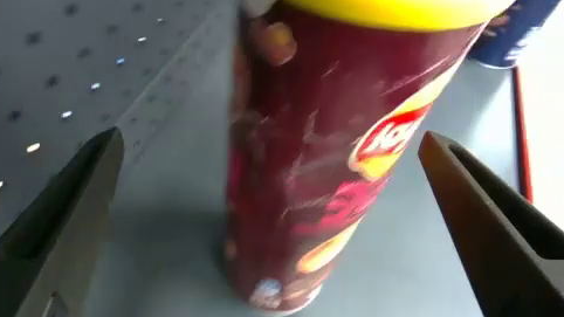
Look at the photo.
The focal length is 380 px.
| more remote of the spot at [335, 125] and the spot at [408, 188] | spot at [408, 188] |
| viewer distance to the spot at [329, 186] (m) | 0.132 |
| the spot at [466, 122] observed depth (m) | 0.374 |
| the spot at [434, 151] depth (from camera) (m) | 0.125 |
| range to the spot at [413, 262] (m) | 0.273 |
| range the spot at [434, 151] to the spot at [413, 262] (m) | 0.170 |
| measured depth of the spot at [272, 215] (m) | 0.151 |
